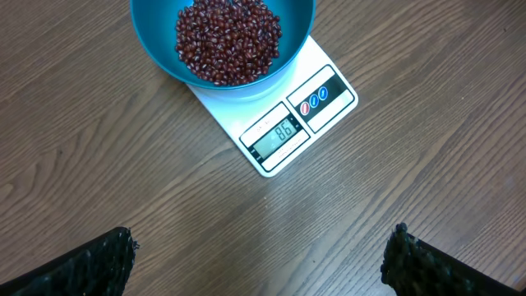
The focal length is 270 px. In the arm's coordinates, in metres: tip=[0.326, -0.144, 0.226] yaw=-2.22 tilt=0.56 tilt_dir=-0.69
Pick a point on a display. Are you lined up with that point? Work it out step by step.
Display: at (283, 131)
Going straight down, the gripper lands at: (258, 196)
Error right in the picture ≈ 0.029 m
Error up in the picture ≈ 0.077 m
Picture right, in the arm's axes = (cos(yaw), sin(yaw)) = (cos(-2.22), sin(-2.22)) = (-0.605, -0.797)
Picture up, in the arm's axes = (-sin(yaw), cos(yaw)) = (0.797, -0.605)
Move = error right × picture right + error up × picture up = 0.029 × (-0.605, -0.797) + 0.077 × (0.797, -0.605) = (0.044, -0.070) m
Goal = tip + move = (0.326, -0.144) + (0.044, -0.070) = (0.370, -0.214) m
Distance to move = √(0.044² + (-0.070)²) = 0.083 m
Lined up (within 0.02 m)? 0.083 ≥ 0.02, so no
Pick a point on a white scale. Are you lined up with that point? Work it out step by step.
White scale: at (276, 114)
Going straight down, the gripper lands at: (258, 196)
Error right in the picture ≈ 0.020 m
Error up in the picture ≈ 0.097 m
Picture right, in the arm's axes = (cos(yaw), sin(yaw)) = (cos(-2.22), sin(-2.22)) = (-0.605, -0.797)
Picture up, in the arm's axes = (-sin(yaw), cos(yaw)) = (0.797, -0.605)
Move = error right × picture right + error up × picture up = 0.020 × (-0.605, -0.797) + 0.097 × (0.797, -0.605) = (0.065, -0.075) m
Goal = tip + move = (0.326, -0.144) + (0.065, -0.075) = (0.391, -0.219) m
Distance to move = √(0.065² + (-0.075)²) = 0.099 m
Lined up (within 0.02 m)? 0.099 ≥ 0.02, so no
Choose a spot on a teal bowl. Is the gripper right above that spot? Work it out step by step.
Teal bowl: at (154, 12)
Going straight down, the gripper lands at: (258, 196)
Error right in the picture ≈ -0.106 m
Error up in the picture ≈ 0.182 m
Picture right, in the arm's axes = (cos(yaw), sin(yaw)) = (cos(-2.22), sin(-2.22)) = (-0.605, -0.797)
Picture up, in the arm's axes = (-sin(yaw), cos(yaw)) = (0.797, -0.605)
Move = error right × picture right + error up × picture up = -0.106 × (-0.605, -0.797) + 0.182 × (0.797, -0.605) = (0.209, -0.026) m
Goal = tip + move = (0.326, -0.144) + (0.209, -0.026) = (0.535, -0.170) m
Distance to move = √(0.209² + (-0.026)²) = 0.211 m
Lined up (within 0.02 m)? 0.211 ≥ 0.02, so no
